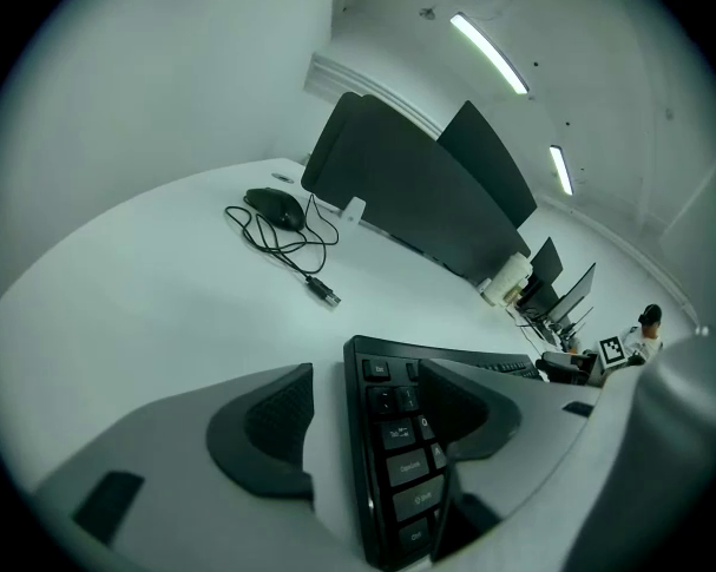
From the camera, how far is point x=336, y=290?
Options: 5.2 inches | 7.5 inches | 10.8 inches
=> 7.5 inches
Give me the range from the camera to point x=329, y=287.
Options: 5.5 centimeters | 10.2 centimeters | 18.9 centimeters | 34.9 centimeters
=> 18.9 centimeters
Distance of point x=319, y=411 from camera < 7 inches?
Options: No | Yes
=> Yes
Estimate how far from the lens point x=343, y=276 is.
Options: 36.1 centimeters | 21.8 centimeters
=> 21.8 centimeters
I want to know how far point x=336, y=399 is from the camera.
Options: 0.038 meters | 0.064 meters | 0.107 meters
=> 0.107 meters
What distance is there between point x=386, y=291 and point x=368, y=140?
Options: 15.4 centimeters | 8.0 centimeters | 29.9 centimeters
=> 29.9 centimeters
